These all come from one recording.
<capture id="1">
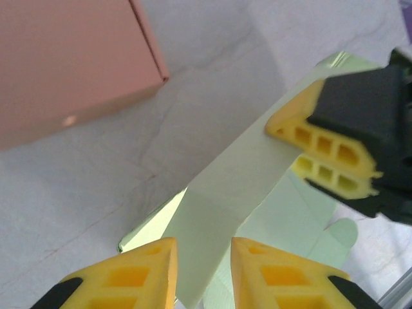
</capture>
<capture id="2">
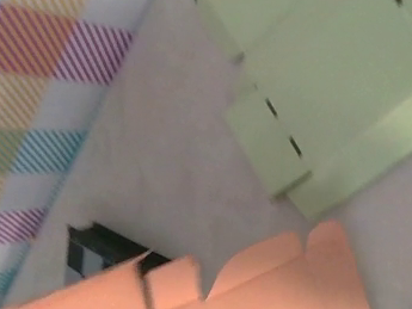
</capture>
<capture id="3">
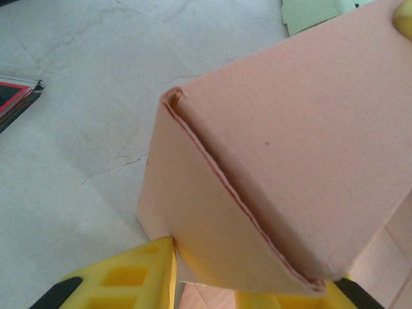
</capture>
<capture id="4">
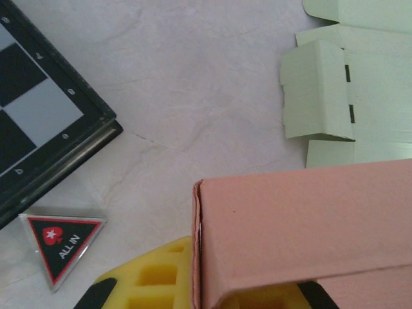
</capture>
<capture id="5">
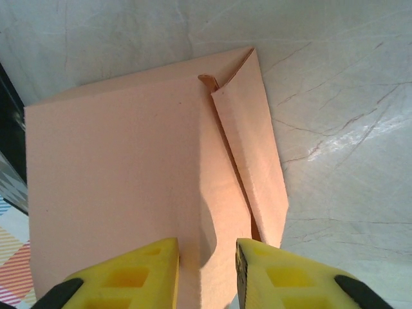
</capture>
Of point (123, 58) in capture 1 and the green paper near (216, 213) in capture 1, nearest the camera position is the green paper near (216, 213) in capture 1.
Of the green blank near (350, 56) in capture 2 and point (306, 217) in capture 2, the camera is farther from point (306, 217) in capture 2.
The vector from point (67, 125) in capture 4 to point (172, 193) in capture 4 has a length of 10 cm.
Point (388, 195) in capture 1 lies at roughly 11 cm from the camera.
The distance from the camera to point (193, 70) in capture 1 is 25 cm.
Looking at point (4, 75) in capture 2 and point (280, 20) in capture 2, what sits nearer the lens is point (280, 20) in capture 2.
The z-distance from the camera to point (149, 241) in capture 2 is 61 cm.
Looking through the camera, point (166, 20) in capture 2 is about 57 cm away.
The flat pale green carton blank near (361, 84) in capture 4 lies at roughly 27 cm from the camera.
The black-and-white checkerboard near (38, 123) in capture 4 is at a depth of 19 cm.
